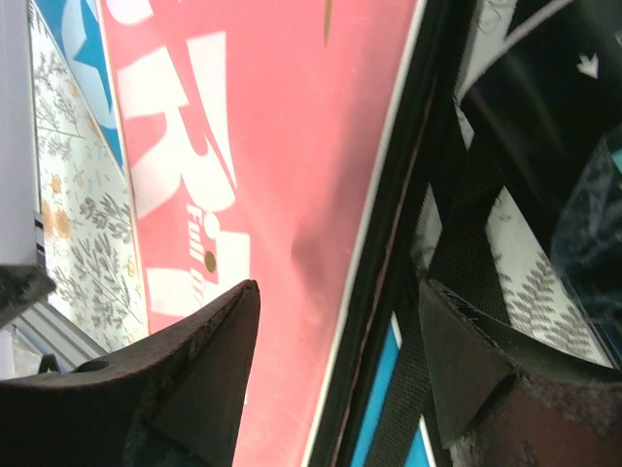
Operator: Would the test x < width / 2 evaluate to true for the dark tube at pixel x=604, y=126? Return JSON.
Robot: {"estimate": "no"}
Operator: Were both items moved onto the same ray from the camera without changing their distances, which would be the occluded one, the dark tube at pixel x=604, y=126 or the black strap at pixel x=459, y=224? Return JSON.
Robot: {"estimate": "the black strap"}
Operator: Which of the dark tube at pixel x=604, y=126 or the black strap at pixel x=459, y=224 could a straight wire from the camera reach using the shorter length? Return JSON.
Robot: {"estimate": "the dark tube"}
